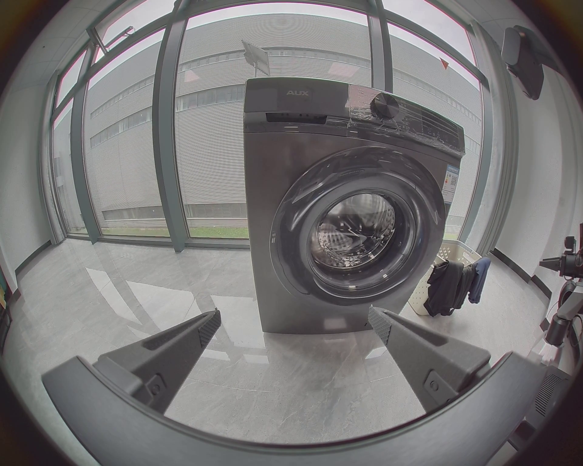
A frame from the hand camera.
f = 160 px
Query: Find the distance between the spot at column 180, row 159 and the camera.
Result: 37.5 inches
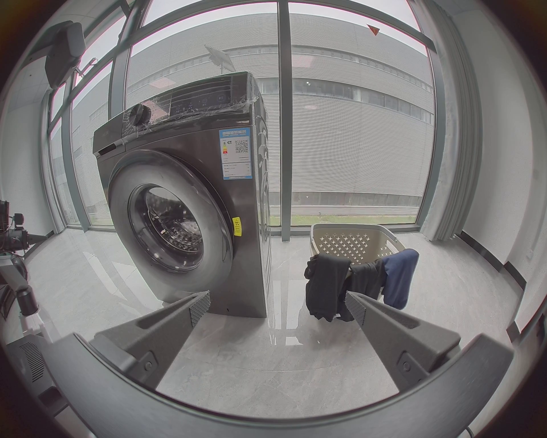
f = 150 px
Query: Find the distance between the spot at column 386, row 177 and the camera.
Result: 41.8 inches
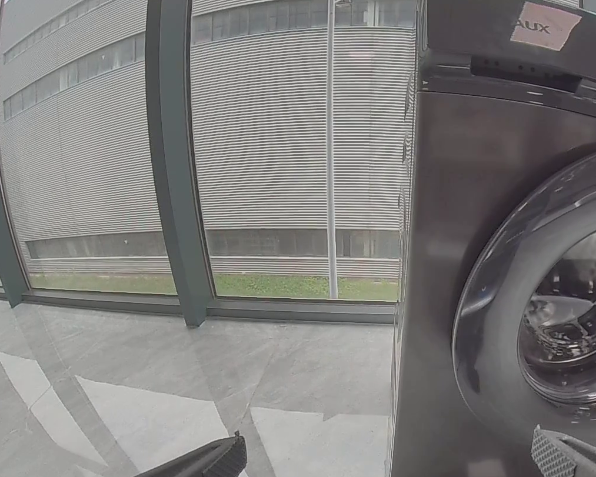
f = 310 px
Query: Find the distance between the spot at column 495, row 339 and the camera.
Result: 11.6 inches
